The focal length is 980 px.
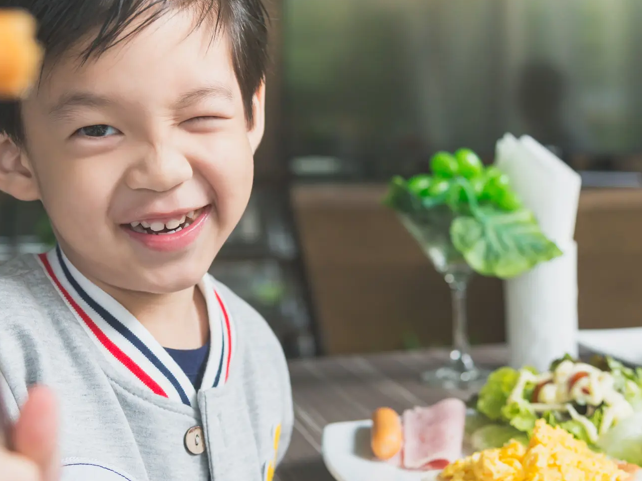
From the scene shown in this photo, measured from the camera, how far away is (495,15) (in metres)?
2.82

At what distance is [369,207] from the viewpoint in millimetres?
2531

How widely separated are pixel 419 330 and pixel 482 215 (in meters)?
1.66

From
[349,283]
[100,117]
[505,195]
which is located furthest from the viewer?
[349,283]

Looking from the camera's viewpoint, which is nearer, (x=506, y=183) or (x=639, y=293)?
(x=506, y=183)

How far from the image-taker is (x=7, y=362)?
23.3 inches

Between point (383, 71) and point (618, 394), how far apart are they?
2048 millimetres

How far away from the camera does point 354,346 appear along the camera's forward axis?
8.63 feet

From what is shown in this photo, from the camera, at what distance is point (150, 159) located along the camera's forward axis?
591mm

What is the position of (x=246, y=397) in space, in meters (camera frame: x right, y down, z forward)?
(-0.06, 0.12, 0.76)

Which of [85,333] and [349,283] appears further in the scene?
[349,283]

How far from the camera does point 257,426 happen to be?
75cm

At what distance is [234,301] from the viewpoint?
0.81 m

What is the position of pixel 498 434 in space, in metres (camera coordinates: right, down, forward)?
(0.15, 0.17, 0.84)

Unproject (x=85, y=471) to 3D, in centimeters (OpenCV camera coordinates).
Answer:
(-14, 14, 60)

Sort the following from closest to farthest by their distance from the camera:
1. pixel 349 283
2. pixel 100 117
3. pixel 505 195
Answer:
pixel 100 117 < pixel 505 195 < pixel 349 283

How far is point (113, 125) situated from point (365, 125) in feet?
7.24

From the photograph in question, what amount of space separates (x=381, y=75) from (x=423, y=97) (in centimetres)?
14

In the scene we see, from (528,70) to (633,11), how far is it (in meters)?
0.37

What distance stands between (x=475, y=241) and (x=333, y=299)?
1585 millimetres

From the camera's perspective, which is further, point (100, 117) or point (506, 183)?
point (506, 183)

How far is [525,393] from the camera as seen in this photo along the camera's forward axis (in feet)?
2.75

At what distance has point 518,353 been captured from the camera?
109 cm
